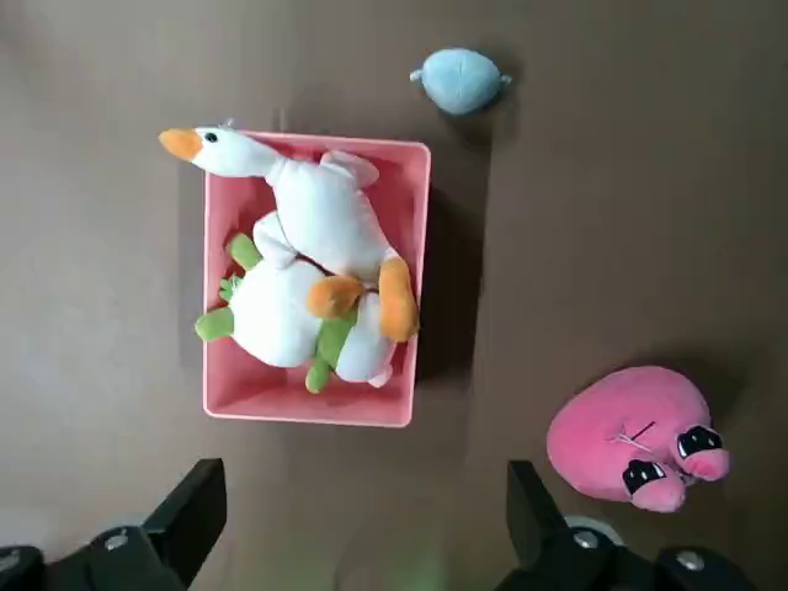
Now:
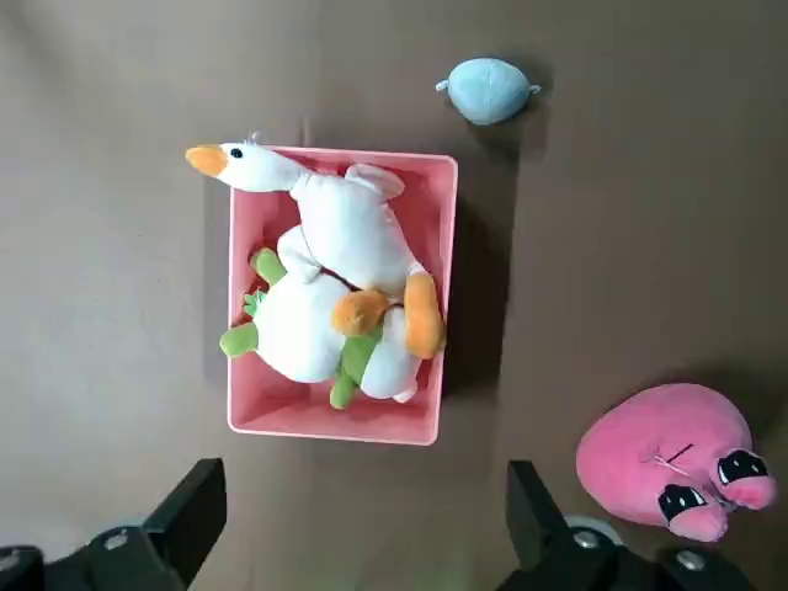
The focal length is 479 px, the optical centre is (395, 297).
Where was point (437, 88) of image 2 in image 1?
[411, 77]
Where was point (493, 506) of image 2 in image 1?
[466, 488]
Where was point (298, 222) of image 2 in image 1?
[274, 208]
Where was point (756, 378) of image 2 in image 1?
[716, 360]
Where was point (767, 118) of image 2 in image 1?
[726, 112]
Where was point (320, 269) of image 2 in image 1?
[296, 254]
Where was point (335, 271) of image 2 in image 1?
[310, 257]
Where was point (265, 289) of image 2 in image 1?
[240, 275]
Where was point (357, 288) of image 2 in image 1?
[332, 274]
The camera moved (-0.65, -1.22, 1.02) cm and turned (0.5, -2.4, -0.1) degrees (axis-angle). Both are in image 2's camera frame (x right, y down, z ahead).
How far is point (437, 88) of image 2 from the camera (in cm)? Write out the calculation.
Match in image 1: (411, 77)
Lens distortion: small
Corrected for the turn = (411, 77) rotated by (-0.5, 2.4, 0.1) degrees = (431, 82)
Disparity in x = 431 - 437 = -6 px, too small to triangulate
Depth by eye ≈ 57.1 cm
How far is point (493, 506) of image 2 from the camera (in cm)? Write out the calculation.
Match in image 1: (466, 488)
Lens distortion: small
Corrected for the turn = (466, 488) rotated by (-0.5, 2.4, 0.1) degrees = (487, 494)
Disparity in y = 494 - 506 = -12 px
Pixels from centre = 494 - 297 = 197 px
Depth = (focal length * move down - pixels from centre * move ahead) / disparity = (479 * (-1.22) - 197 * 1.02) / (-12) = (-584.38 - 200.94) / (-12) = -785.32 / (-12) = 65.4 cm
